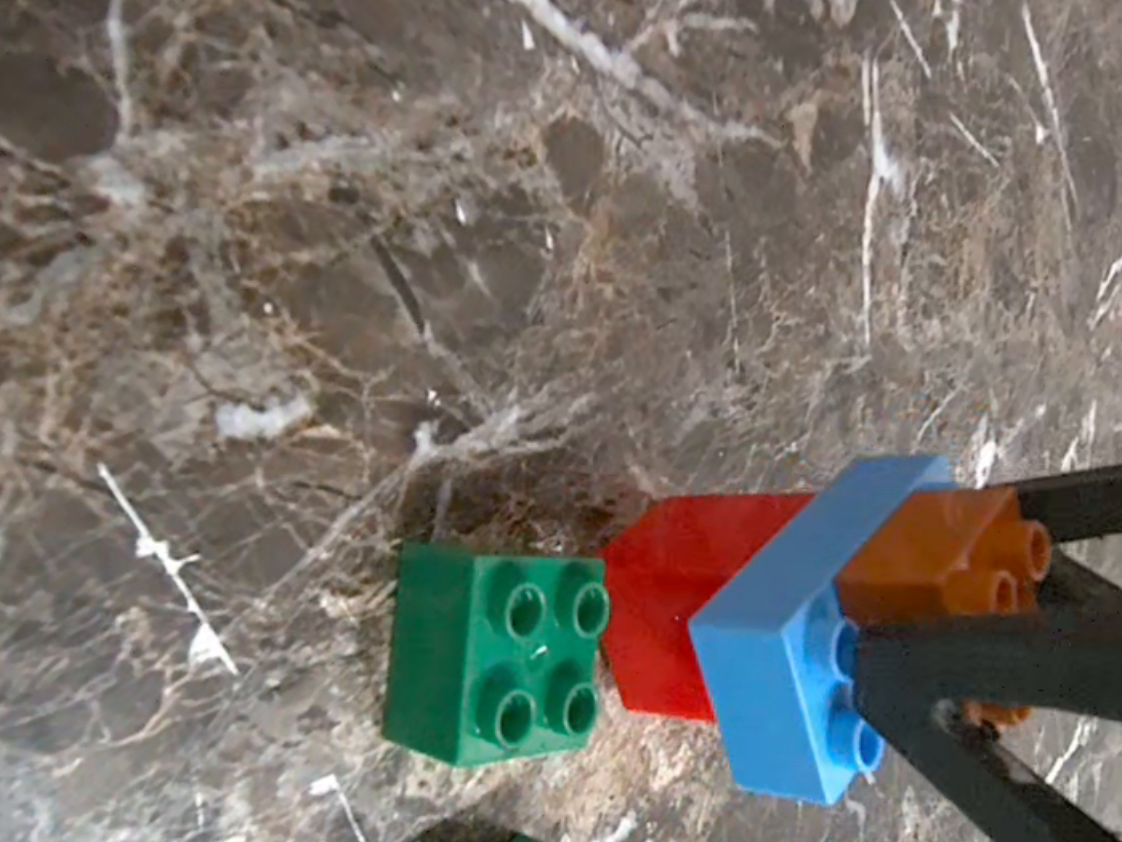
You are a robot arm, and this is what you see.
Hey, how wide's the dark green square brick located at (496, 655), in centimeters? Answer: about 3.5 cm
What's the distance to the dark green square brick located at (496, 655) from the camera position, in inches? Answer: about 6.9 in
